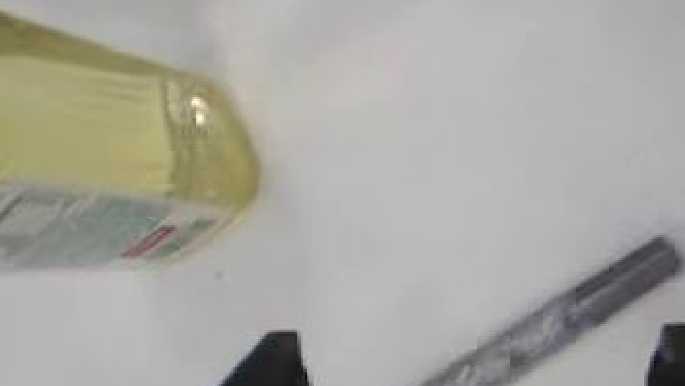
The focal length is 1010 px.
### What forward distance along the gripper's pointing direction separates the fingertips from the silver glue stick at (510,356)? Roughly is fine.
The silver glue stick at (510,356): 152 mm.

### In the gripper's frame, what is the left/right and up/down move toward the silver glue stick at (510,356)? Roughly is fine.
Go 14 mm right and 111 mm down.

